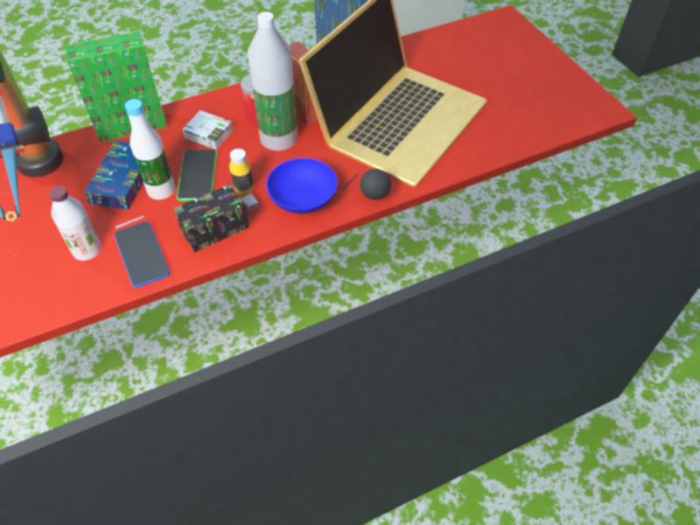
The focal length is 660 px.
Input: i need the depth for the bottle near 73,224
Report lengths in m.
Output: About 1.23 meters from the camera.
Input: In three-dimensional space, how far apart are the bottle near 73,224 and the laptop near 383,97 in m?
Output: About 0.77 meters.
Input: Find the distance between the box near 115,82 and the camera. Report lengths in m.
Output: Maybe 1.42 meters.
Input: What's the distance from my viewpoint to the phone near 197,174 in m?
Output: Around 1.45 meters.
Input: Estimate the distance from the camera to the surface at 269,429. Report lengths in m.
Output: 1.11 meters from the camera.
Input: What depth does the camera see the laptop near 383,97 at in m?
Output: It's about 1.60 meters away.
